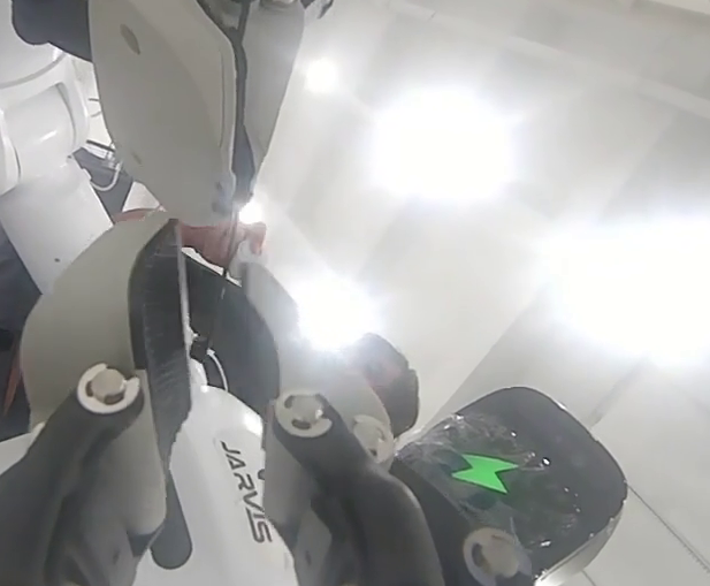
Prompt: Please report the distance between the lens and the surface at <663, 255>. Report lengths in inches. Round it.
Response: 206 inches

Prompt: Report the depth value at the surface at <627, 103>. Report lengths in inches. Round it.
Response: 212 inches

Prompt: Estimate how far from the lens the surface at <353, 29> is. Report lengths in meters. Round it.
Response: 6.89 meters

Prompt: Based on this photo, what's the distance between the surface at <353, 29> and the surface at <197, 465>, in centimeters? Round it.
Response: 737 centimeters

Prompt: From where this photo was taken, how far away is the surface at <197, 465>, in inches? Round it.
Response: 14 inches

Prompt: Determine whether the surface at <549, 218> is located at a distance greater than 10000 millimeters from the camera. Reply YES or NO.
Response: NO

